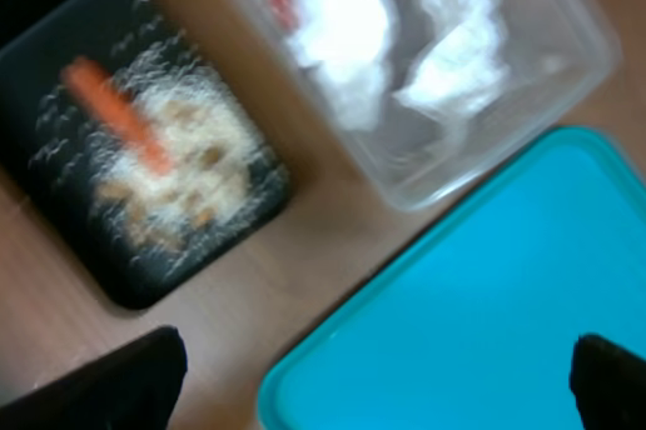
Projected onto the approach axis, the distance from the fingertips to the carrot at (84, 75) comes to 0.28 metres.
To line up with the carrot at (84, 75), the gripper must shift left.
